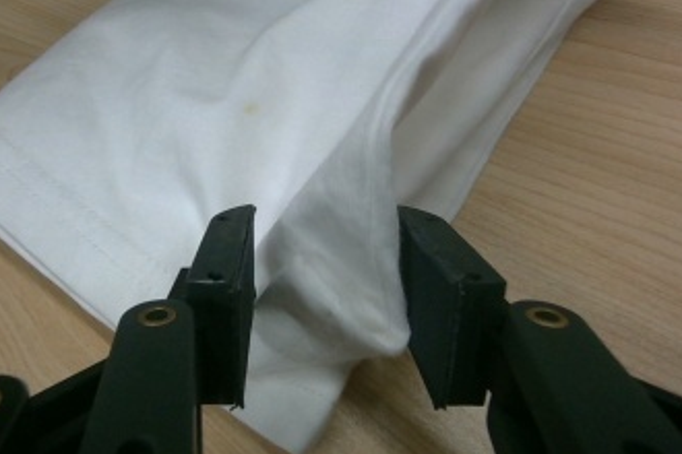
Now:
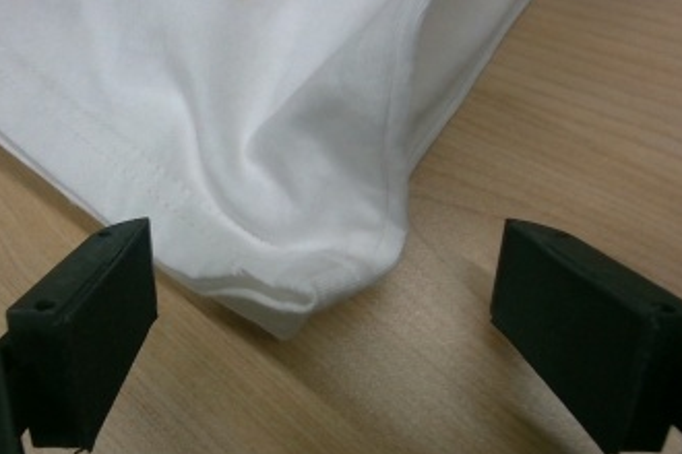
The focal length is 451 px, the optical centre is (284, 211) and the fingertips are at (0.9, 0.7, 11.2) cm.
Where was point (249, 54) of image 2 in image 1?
[257, 160]
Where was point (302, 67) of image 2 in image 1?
[309, 174]
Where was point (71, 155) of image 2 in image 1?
[89, 268]
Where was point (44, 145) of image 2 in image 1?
[63, 258]
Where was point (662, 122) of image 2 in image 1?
[659, 224]
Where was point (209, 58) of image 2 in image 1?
[220, 165]
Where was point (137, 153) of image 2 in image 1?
[152, 264]
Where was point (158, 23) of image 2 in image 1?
[171, 135]
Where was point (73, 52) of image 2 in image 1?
[90, 163]
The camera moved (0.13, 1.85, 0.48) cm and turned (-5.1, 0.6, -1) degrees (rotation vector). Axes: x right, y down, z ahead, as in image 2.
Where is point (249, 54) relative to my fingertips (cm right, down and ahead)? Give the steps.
Same point in image 1: (257, 160)
Lens distortion: small
Corrected for the turn = (257, 160) rotated by (5.1, -0.6, 1) degrees = (253, 118)
Disparity in y = 118 - 54 = 64 px
Pixels from centre = 118 - 211 = -93 px
Depth = (focal length × move down - pixels from centre × move ahead) / disparity = (451 × 1.85 - (-93) × 0.48) / 64 = (834.35 - (-44.64)) / 64 = 878.99 / 64 = 13.7 cm
Right of the camera = (x - centre x) × depth / focal length = (249 - 284) × 13.7 / 451 = -1.1 cm
Down from the camera = (y - centre y) × depth / focal length = (54 - 211) × 13.7 / 451 = -4.8 cm
Offset = (right, down, depth) - fingertips = (-1.1, -4.8, 13.7) - (0.9, 0.7, 11.2) = (-2.0, -5.5, 2.5) cm
Would closing now pinch that exact spot? no
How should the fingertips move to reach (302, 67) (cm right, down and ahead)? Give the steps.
Same point in image 1: (309, 174)
Lens distortion: small
Corrected for the turn = (309, 174) rotated by (5.1, -0.6, 1) degrees = (306, 134)
Disparity in y = 134 - 67 = 67 px
Pixels from centre = 134 - 211 = -77 px
Depth = (focal length × move down - pixels from centre × move ahead) / disparity = (451 × 1.85 - (-77) × 0.48) / 67 = (834.35 - (-36.96)) / 67 = 871.31 / 67 = 13.0 cm
Right of the camera = (x - centre x) × depth / focal length = (302 - 284) × 13.0 / 451 = 0.5 cm
Down from the camera = (y - centre y) × depth / focal length = (67 - 211) × 13.0 / 451 = -4.2 cm
Offset = (right, down, depth) - fingertips = (0.5, -4.2, 13.0) - (0.9, 0.7, 11.2) = (-0.4, -4.9, 1.8) cm
Would closing now pinch that exact spot? no
